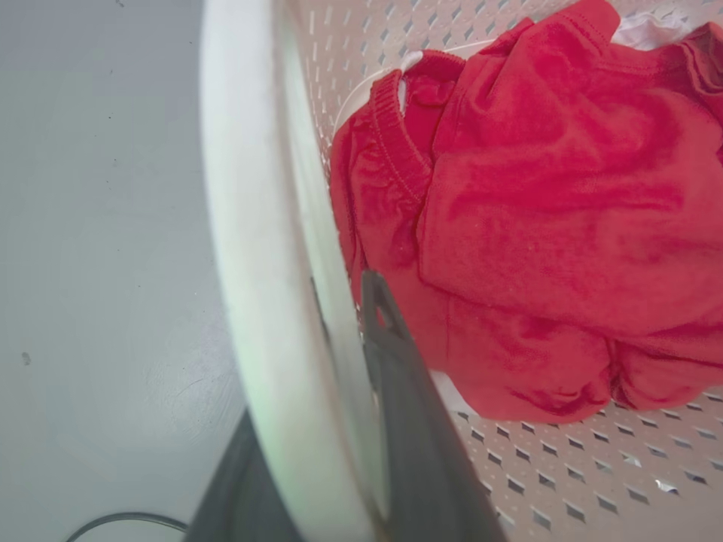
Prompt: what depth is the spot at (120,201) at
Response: It's roughly 396 millimetres from the lens.

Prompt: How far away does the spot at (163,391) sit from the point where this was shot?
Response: 329 millimetres, roughly.

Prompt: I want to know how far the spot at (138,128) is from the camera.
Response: Its depth is about 403 millimetres.

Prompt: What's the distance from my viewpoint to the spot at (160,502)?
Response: The spot at (160,502) sits about 328 millimetres away.

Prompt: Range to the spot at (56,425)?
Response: Approximately 367 millimetres.

